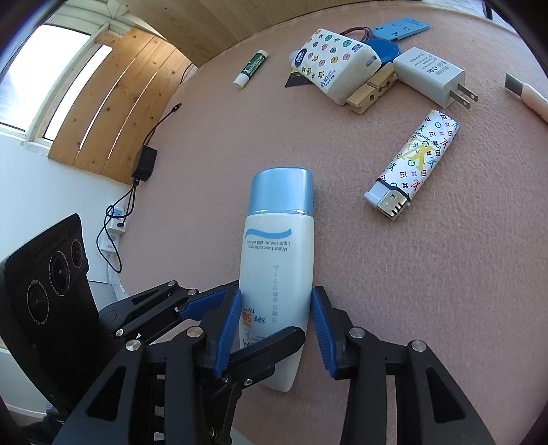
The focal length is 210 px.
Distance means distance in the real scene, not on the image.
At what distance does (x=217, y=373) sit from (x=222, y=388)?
0.054 ft

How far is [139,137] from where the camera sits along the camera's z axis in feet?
1.400

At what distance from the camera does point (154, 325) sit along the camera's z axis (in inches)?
4.44

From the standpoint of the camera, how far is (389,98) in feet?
0.377

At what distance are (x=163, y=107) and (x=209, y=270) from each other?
0.536 metres

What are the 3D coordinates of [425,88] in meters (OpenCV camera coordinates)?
(0.103, -0.102, 0.089)

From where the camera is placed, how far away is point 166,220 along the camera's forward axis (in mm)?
267

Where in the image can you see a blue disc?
(387, 50)

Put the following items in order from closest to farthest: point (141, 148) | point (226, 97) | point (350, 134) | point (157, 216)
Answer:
point (350, 134) < point (226, 97) < point (157, 216) < point (141, 148)

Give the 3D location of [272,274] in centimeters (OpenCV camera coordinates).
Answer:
(-0.2, 2.0, 11.4)

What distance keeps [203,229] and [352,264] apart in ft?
0.495

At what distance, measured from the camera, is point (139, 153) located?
0.344 meters

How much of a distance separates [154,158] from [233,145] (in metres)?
0.269

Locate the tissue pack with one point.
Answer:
[337,60]

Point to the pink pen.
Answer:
[529,98]

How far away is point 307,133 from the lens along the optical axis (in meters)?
0.153

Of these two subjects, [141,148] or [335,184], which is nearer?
[335,184]

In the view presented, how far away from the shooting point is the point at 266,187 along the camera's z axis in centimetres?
12.2

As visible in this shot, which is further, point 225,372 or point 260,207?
point 260,207

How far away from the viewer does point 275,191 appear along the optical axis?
12.0 cm
